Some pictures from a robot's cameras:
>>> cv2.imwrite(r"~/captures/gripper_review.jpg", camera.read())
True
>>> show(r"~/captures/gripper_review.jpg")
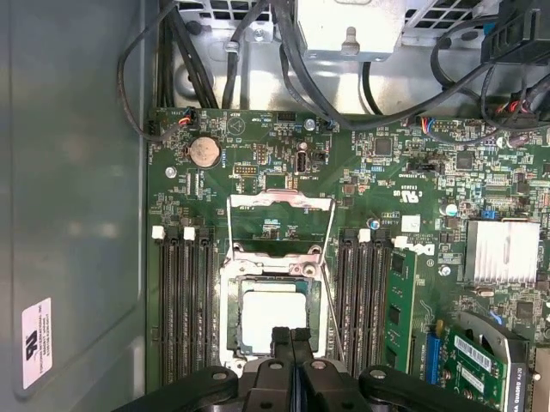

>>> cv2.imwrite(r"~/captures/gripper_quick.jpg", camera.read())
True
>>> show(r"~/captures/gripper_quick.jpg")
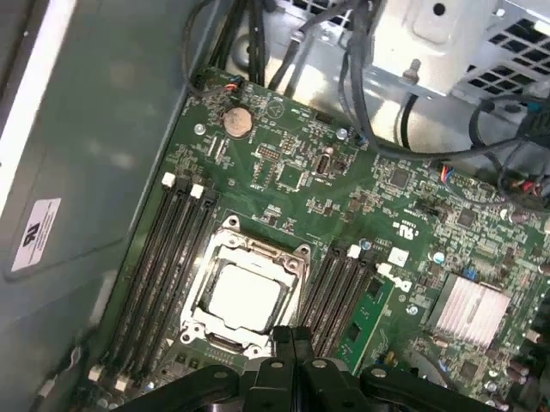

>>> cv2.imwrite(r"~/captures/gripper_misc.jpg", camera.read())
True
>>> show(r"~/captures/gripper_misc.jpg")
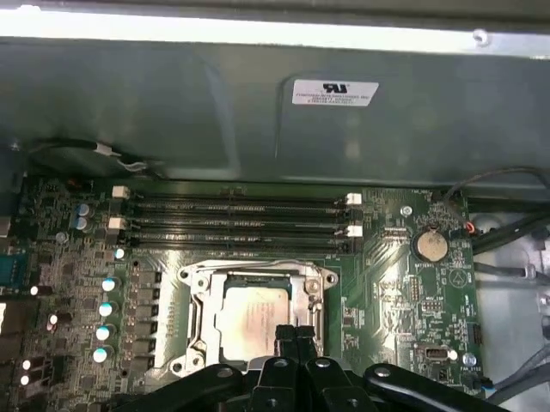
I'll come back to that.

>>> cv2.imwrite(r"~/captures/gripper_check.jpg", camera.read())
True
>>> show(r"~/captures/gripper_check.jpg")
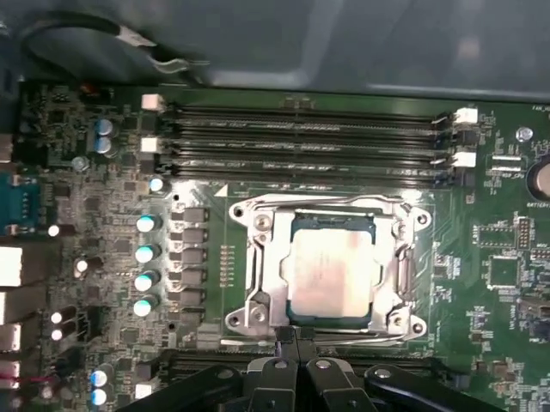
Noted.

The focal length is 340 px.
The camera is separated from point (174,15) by 11.8cm.
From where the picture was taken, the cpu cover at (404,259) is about 16.9cm away.
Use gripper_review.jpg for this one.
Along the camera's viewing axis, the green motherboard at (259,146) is 23.5cm out.
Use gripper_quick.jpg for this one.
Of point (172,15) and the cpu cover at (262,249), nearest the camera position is point (172,15).
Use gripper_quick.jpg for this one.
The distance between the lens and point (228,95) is 24.1cm.
